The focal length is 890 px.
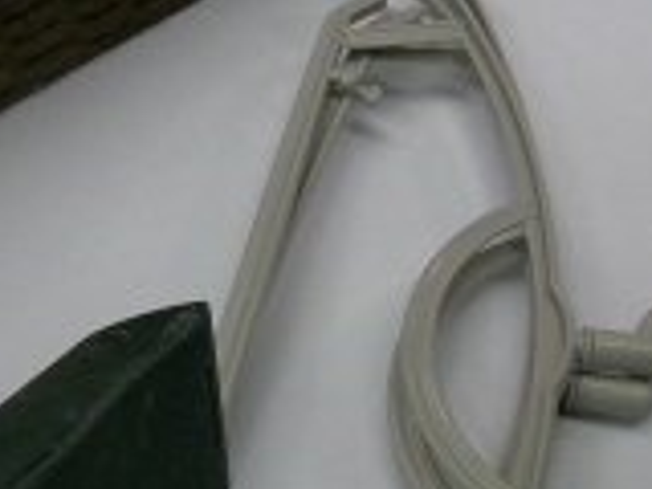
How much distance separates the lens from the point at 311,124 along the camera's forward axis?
1.087 feet

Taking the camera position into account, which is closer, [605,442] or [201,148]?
[605,442]

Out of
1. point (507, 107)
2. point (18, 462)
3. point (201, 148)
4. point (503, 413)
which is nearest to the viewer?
point (18, 462)

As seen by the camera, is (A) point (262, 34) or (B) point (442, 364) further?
(A) point (262, 34)

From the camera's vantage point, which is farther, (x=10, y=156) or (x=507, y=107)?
(x=10, y=156)

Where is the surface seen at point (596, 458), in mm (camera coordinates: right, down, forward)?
(79, 63, 250)

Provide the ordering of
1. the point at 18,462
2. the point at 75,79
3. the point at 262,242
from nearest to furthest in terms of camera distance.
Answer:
the point at 18,462, the point at 262,242, the point at 75,79

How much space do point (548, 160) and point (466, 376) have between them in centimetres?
10.9

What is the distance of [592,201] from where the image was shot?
0.323m

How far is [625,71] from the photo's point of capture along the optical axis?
37.5cm

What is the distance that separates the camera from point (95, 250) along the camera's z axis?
0.332 meters

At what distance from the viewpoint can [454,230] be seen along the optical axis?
0.320m

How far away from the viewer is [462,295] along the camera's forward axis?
29.3 centimetres

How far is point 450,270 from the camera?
28.2 centimetres

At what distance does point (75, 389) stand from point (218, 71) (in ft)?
1.081

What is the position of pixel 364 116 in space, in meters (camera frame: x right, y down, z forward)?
(0.017, -0.052, 0.370)

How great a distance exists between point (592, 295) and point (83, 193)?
190mm

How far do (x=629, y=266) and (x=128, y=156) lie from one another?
19.5cm

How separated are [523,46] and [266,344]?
19.0 cm

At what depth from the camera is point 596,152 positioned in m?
0.341

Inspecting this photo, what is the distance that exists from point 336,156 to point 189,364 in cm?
26.8

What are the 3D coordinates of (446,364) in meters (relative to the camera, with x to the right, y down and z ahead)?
(0.038, 0.038, 0.279)

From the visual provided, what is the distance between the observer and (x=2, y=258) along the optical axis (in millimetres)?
335
